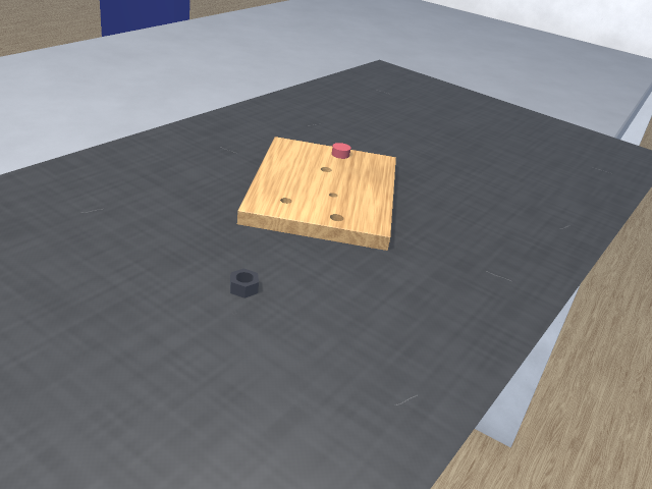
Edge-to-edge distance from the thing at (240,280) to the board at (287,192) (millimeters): 61
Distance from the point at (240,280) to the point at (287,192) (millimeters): 105
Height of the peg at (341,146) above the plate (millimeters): 7
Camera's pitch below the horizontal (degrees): 32
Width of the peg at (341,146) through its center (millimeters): 15
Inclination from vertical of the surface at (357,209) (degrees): 90
